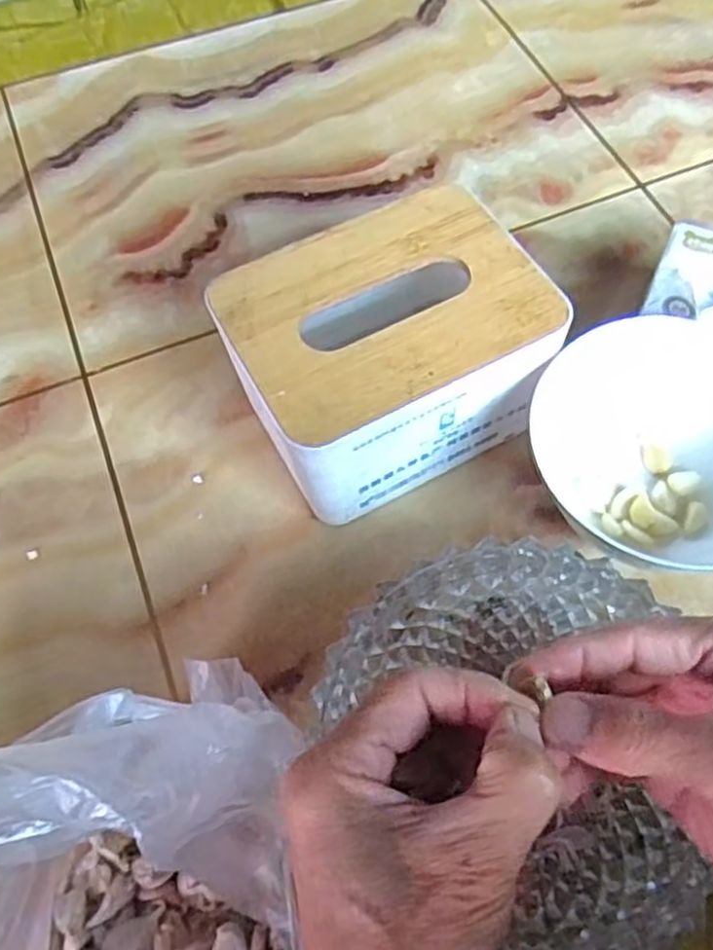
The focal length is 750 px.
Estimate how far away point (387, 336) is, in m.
0.366
